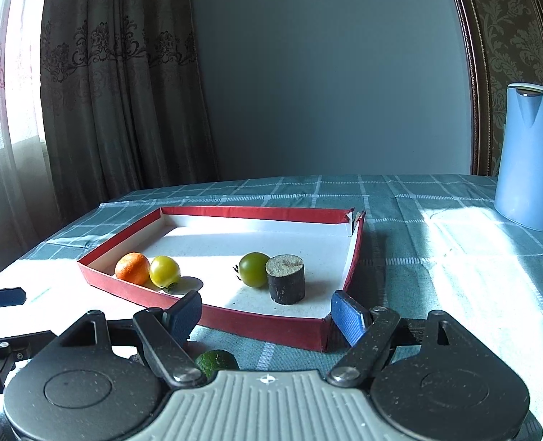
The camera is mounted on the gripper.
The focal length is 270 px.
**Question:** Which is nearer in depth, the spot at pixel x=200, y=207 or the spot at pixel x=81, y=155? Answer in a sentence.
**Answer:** The closer one is the spot at pixel x=200, y=207.

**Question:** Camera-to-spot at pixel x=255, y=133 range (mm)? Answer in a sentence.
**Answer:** The spot at pixel x=255, y=133 sits about 1241 mm away.

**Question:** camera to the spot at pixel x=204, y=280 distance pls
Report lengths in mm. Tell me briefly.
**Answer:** Approximately 286 mm.

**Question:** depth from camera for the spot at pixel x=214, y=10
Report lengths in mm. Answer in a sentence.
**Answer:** I'd estimate 1052 mm.

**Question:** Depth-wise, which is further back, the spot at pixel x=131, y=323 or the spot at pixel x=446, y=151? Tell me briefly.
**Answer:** Probably the spot at pixel x=446, y=151.

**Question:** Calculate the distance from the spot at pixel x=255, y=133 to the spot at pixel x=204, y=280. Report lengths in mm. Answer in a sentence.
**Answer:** I'd say 1070 mm.

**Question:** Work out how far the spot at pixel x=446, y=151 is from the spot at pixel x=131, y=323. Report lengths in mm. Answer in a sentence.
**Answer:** I get 1098 mm.

